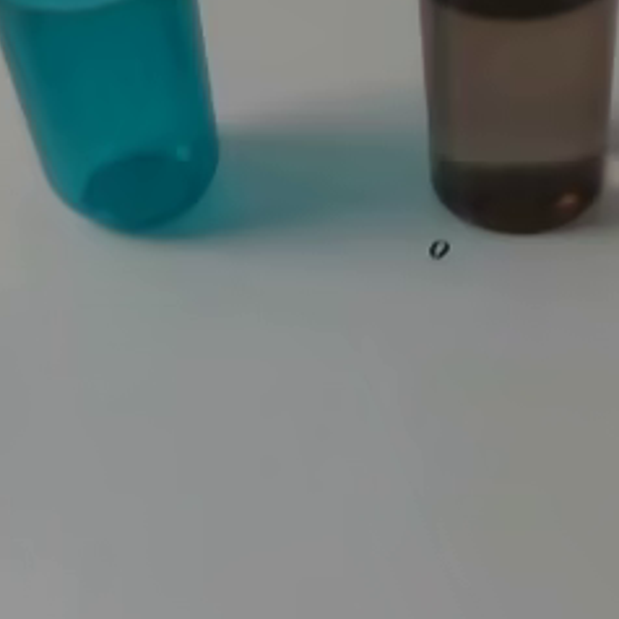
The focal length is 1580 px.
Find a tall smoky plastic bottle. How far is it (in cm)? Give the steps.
Position in the image: (518, 63)
Edge pixels: (422, 31), (615, 31)
Apparent span = 615 − 422 = 193 px
Physical span ≈ 5.9 cm
Distance = focal length × physical span ÷ apparent span = 1580 × 5.9 ÷ 193 = 48.3 cm
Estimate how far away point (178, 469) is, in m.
0.477
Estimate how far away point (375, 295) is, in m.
0.525
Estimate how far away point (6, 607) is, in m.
0.445
